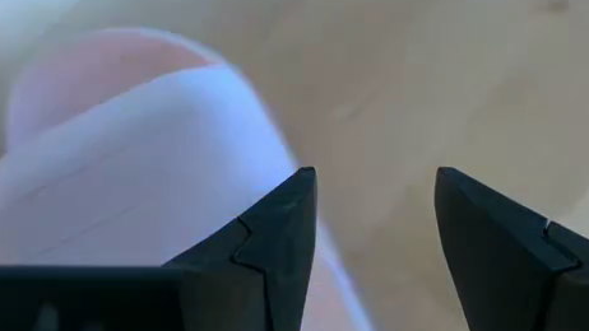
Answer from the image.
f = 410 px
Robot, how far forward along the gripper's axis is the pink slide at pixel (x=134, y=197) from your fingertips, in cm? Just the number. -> 4.7
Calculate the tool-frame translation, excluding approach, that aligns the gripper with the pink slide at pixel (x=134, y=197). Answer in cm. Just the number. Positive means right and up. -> [-8.8, -3.3]
